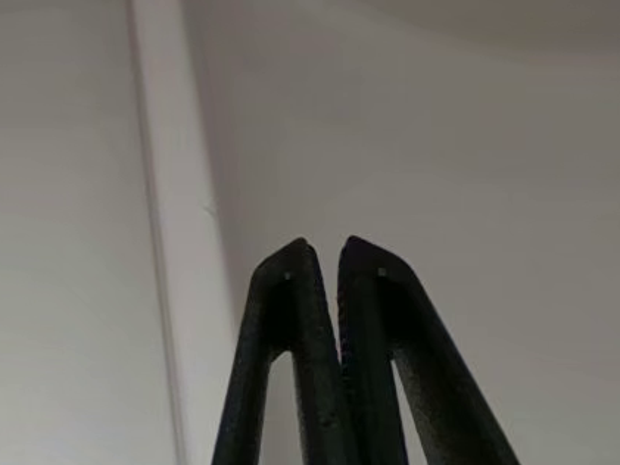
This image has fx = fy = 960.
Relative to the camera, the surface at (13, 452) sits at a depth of 268 mm.
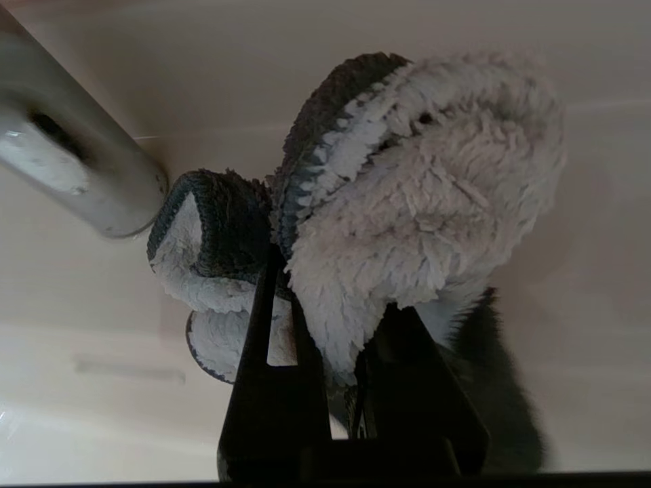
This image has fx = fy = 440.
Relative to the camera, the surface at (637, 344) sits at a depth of 140 mm.
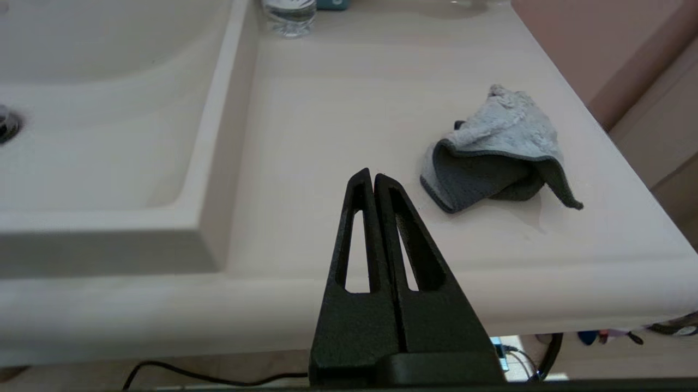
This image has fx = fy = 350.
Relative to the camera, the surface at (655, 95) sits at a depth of 669 mm.
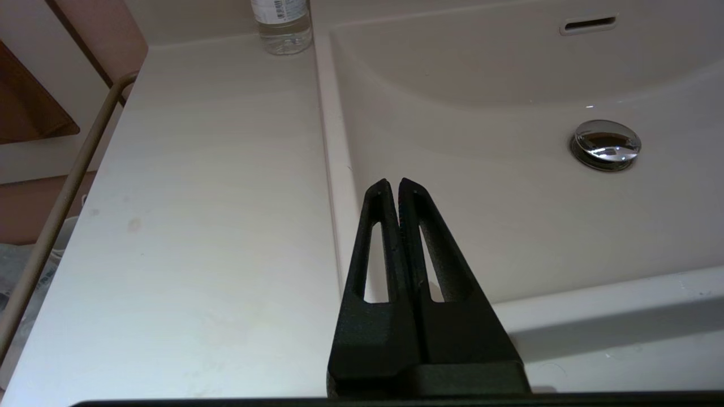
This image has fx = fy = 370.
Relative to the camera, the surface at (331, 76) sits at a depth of 327 mm.
